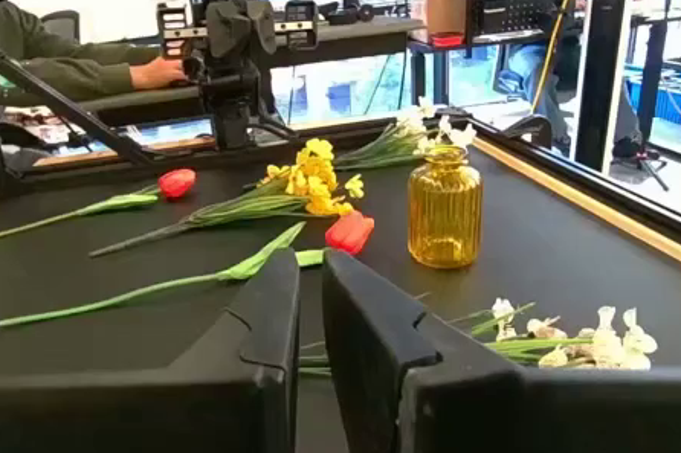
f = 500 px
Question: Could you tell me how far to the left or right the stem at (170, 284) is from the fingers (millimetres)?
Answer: 103 mm to the left, roughly.

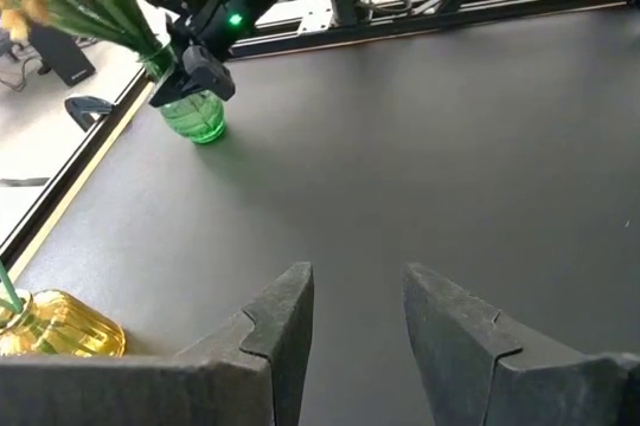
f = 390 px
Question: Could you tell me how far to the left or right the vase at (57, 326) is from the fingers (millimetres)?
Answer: 216 mm to the left, roughly.

